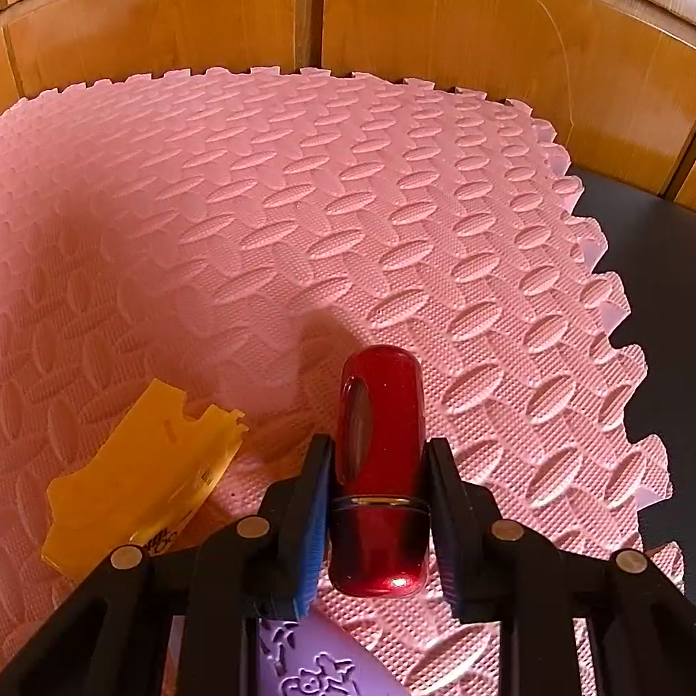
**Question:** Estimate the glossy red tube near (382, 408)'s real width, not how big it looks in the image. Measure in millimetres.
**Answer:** 23 mm

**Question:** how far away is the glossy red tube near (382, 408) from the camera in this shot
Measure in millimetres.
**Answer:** 113 mm

